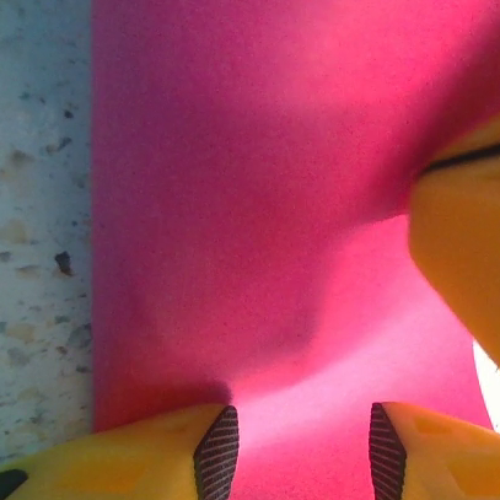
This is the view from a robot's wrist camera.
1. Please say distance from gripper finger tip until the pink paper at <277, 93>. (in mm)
Something like 61 mm.
